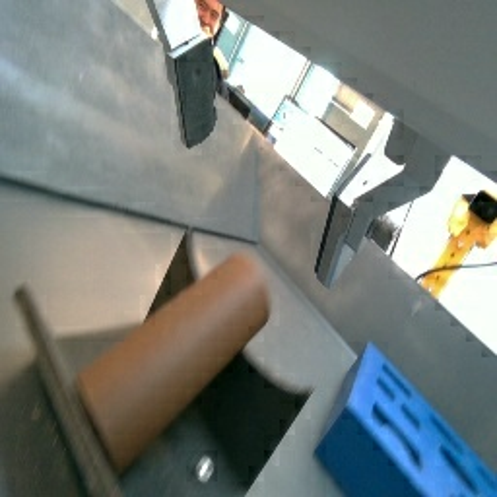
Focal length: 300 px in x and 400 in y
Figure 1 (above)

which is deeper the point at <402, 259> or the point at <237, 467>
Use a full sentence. Between the point at <402, 259> and the point at <237, 467>, the one lying at greater depth is the point at <402, 259>.
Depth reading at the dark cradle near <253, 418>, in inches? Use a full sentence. The estimated depth of the dark cradle near <253, 418> from the camera is 7.4 in.
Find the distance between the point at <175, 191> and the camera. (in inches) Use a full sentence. The distance between the camera and the point at <175, 191> comes out to 17.4 in.
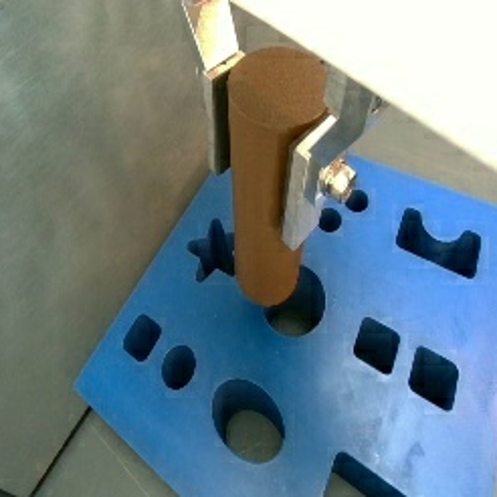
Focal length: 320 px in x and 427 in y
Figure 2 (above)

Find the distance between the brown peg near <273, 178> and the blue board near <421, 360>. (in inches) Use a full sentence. In the real scene, the brown peg near <273, 178> and the blue board near <421, 360> are separated by 5.5 in, point to point.
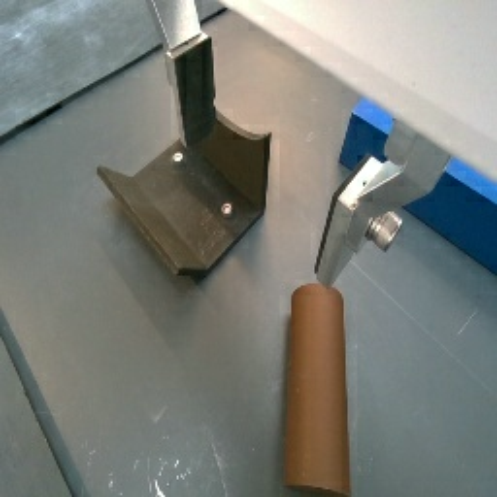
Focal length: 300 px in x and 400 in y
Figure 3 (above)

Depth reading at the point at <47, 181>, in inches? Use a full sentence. By my estimate, the point at <47, 181> is 12.6 in from the camera.
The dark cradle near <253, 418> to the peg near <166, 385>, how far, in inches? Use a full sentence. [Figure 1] The dark cradle near <253, 418> and the peg near <166, 385> sit about 2.8 in from each other.
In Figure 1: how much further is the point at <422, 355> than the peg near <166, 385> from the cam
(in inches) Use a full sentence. Along the optical axis, the point at <422, 355> lies beyond the peg near <166, 385> by 14.7 in.
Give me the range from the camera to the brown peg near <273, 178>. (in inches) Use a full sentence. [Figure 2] The camera sees the brown peg near <273, 178> at a depth of 5.2 in.
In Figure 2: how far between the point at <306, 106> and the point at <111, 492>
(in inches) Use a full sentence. The 3D distance between the point at <306, 106> and the point at <111, 492> comes to 8.9 in.
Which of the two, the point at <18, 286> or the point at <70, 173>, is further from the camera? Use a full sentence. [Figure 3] Checking the point at <18, 286> against the point at <70, 173>, the farther from the camera turns out to be the point at <70, 173>.
